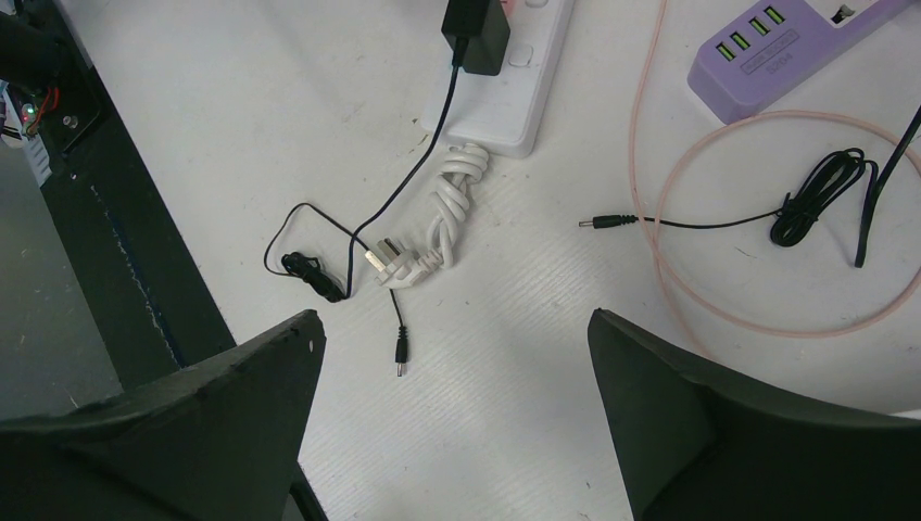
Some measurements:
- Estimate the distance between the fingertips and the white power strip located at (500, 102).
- Roughly 20.8 centimetres
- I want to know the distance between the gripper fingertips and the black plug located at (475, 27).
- Roughly 19.0 centimetres
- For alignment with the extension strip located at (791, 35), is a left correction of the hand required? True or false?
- False
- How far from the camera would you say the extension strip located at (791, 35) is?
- Roughly 26.0 centimetres
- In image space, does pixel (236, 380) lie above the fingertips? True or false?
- False
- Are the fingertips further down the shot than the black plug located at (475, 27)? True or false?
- True
